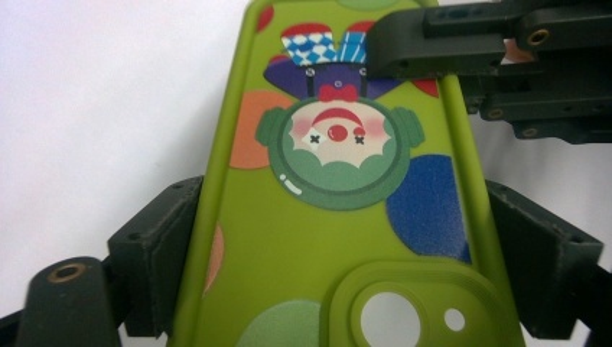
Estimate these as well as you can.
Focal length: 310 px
Would the spot at pixel [390, 93] be more than 20cm from the camera in this shot? Return JSON.

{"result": false}

how far away is the spot at pixel [451, 165] from the spot at pixel [207, 109]
Measure in centimetres. Return JSON.

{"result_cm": 15.4}

How much further from the camera does the spot at pixel [207, 109] appear to be than the spot at pixel [513, 23] in centimetres? Return JSON.

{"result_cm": 10.9}

What's the distance from my viewpoint to the spot at pixel [439, 52] in centimetres? Return JSON.

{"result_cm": 8.5}

How far is the spot at pixel [163, 301] located from the spot at pixel [439, 52] in centimetres? Return JSON.

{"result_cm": 9.0}

how about the spot at pixel [451, 165], is it farther than 20cm from the camera
Return JSON.

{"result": false}

What's the depth of the spot at pixel [163, 301] in this frame in centimetres? Return JSON.

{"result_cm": 6.2}

Distance from the spot at pixel [390, 93] to the spot at pixel [513, 23] in centimetres? Return JSON.

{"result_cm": 3.6}

